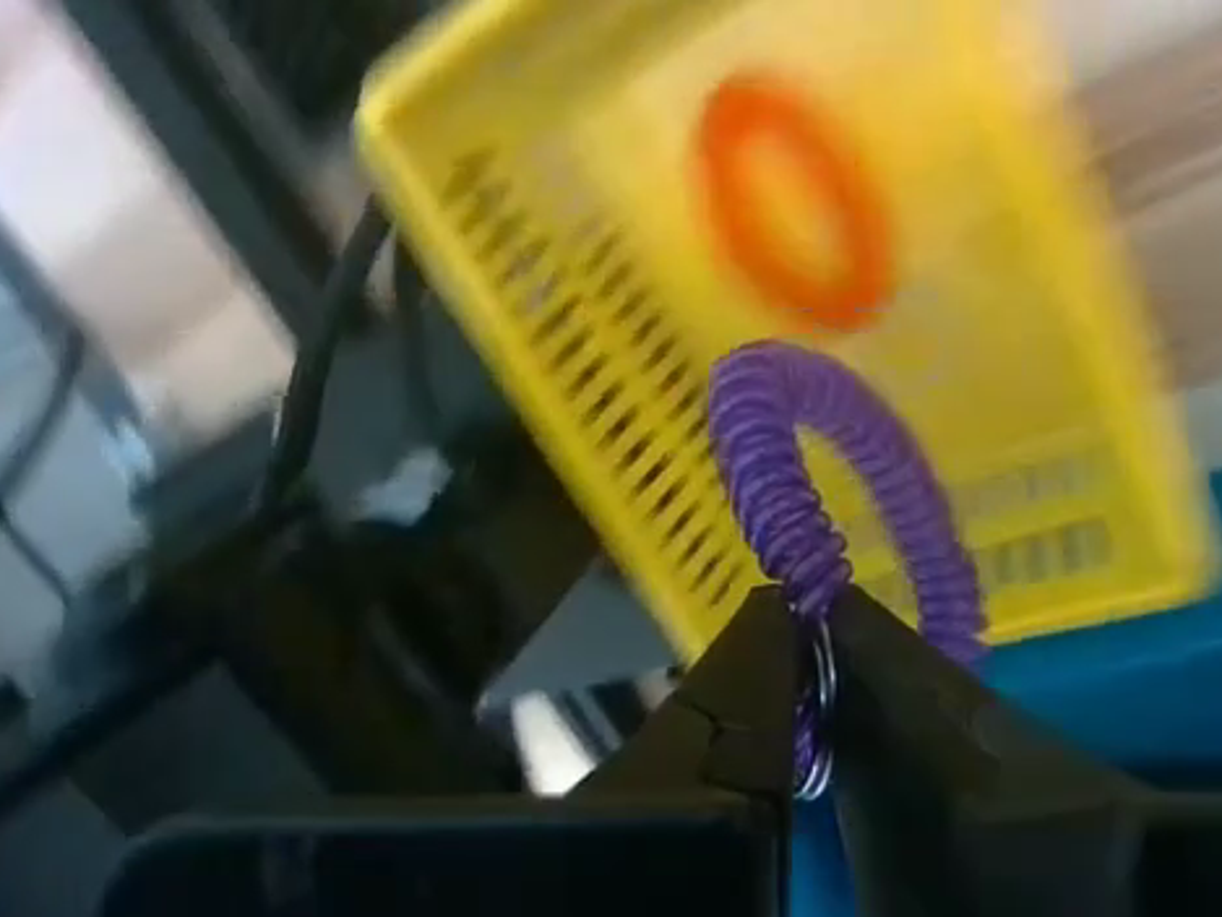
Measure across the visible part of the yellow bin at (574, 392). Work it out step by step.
Physical size ≈ 15.1 cm
Edges: (465, 335), (1139, 301)
Size in pixels = √((1139 − 465)² + (335 − 301)²) = 675 px
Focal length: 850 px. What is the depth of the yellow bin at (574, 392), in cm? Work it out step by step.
Distance from the camera = focal length × physical size ÷ size in pixels = 850 × 15.1 ÷ 675 = 19.0 cm
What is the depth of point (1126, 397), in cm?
14.7
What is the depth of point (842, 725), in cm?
8.6
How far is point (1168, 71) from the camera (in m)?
0.17
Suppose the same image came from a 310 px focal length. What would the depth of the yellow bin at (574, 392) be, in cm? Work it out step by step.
Distance from the camera = focal length × physical size ÷ size in pixels = 310 × 15.1 ÷ 675 = 6.9 cm
